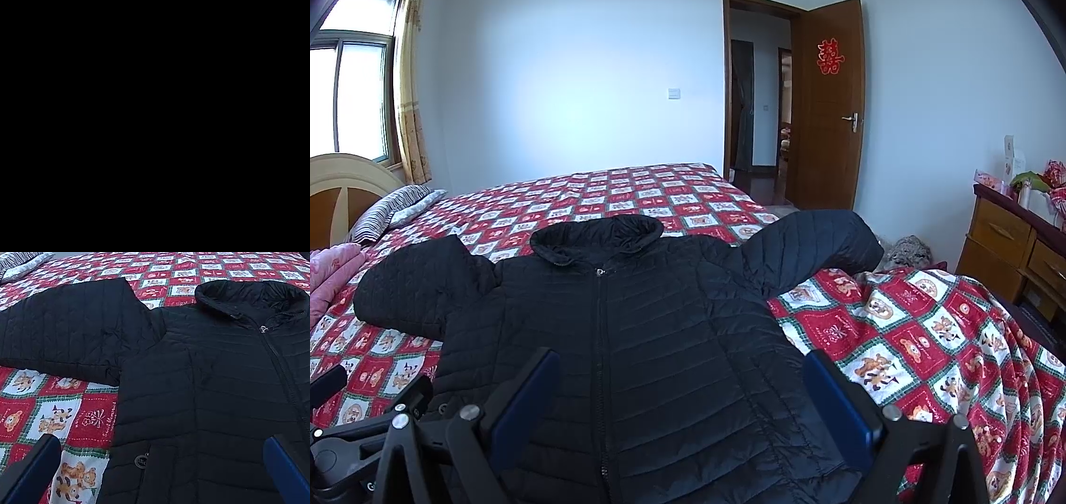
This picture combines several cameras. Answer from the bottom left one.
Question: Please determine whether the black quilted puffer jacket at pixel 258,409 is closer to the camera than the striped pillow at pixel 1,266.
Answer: Yes.

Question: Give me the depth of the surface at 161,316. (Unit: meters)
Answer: Roughly 0.452 meters.

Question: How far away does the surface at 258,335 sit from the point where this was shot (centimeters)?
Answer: Roughly 39.8 centimeters.

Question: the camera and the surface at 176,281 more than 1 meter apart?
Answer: No.

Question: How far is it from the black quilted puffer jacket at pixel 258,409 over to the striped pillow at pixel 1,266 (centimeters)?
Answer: Roughly 144.2 centimeters.

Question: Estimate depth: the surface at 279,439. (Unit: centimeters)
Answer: Roughly 9.6 centimeters.

